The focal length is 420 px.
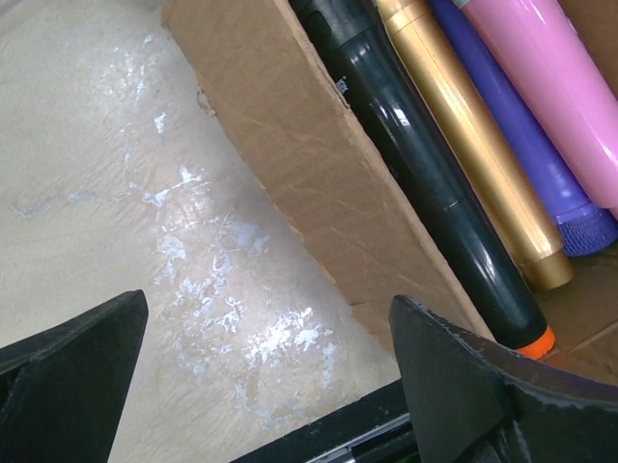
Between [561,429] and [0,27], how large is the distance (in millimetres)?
333

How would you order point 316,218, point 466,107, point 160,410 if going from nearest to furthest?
point 316,218 < point 466,107 < point 160,410

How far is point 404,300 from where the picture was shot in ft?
0.445

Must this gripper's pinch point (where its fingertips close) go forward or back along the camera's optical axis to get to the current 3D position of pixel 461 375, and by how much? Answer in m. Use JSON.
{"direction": "back", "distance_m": 0.058}

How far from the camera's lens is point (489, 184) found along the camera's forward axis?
0.799 feet

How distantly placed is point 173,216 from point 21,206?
100 millimetres

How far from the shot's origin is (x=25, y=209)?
0.266m

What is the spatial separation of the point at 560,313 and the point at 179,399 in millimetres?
256

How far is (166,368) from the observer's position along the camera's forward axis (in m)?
0.292

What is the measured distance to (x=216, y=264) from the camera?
284 mm

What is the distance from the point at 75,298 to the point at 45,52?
0.161 meters

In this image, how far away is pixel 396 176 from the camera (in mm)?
211

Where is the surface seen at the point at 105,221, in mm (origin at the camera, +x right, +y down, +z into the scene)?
(-136, -7, 272)

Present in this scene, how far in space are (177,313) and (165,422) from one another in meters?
0.084

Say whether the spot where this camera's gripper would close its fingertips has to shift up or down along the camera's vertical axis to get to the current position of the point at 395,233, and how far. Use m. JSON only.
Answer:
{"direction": "up", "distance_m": 0.024}

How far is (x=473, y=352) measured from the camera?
0.092m

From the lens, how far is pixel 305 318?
29.7 centimetres

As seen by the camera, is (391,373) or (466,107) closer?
(466,107)

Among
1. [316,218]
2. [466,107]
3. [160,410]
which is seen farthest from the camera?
[160,410]

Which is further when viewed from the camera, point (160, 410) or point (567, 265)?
point (160, 410)

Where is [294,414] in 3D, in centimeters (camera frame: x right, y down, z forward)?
(-1.1, 13.6, 30.8)

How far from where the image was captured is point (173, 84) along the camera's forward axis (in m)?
0.264

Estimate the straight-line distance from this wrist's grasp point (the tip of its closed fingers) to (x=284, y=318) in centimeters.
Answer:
15.2

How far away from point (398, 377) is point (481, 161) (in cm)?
16.7

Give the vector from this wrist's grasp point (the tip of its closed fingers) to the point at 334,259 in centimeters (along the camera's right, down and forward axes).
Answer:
(2.7, -1.1, 5.5)

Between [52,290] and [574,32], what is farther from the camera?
[52,290]

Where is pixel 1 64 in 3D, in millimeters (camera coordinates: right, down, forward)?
(-194, -106, 251)
